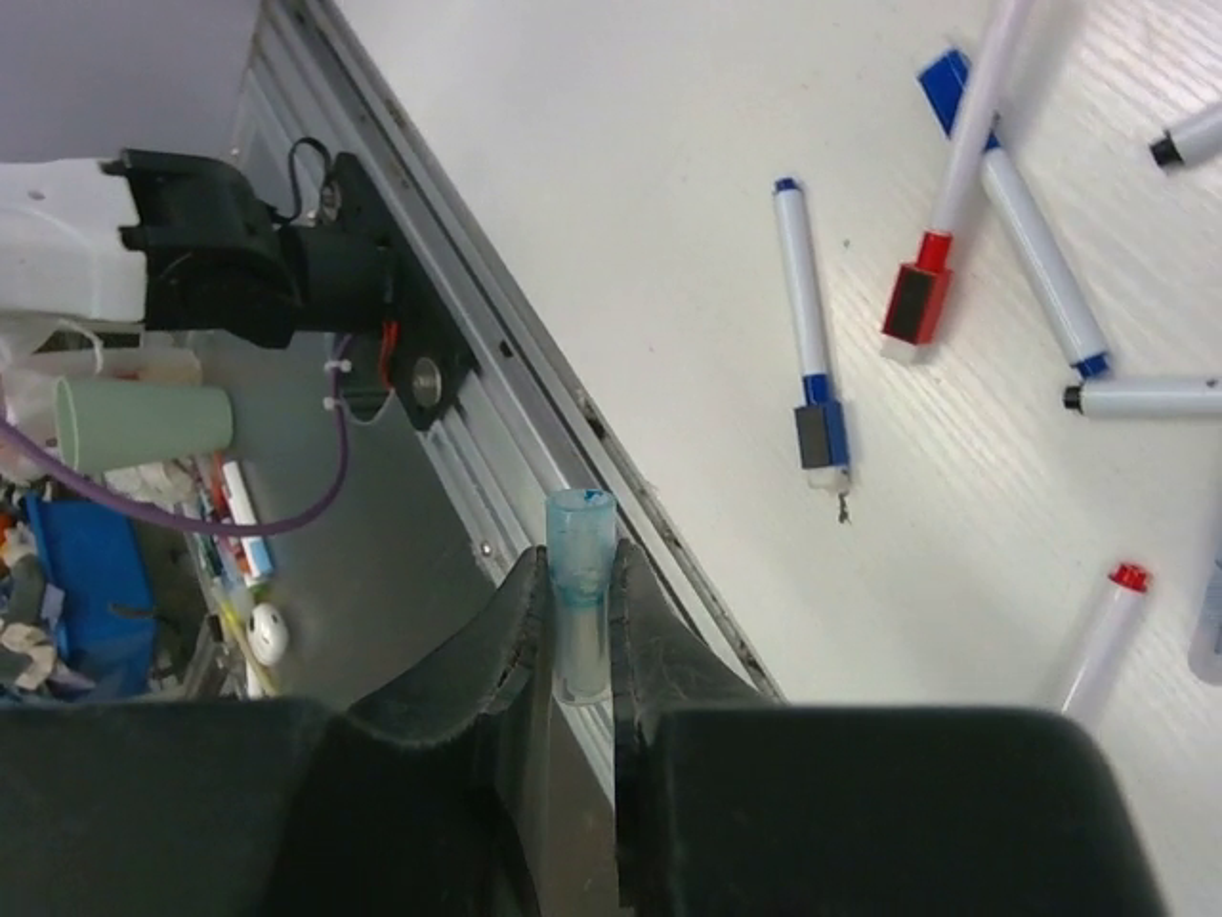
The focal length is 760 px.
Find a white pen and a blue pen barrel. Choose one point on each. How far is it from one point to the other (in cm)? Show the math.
White pen: at (821, 415), depth ≈ 26.0 cm
Blue pen barrel: at (579, 514), depth ≈ 14.3 cm
Difference across the image ≈ 8.2 cm
Depth difference = 26.0 − 14.3 = 11.7 cm
Straight-line distance = √(difference across the image² + depth difference²) = √(8.2² + 11.7²) = 14.3 cm
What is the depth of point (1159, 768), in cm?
20.5
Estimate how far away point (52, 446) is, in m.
0.634
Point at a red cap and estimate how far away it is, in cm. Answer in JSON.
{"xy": [1135, 577], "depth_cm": 20.2}
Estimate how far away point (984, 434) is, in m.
0.232
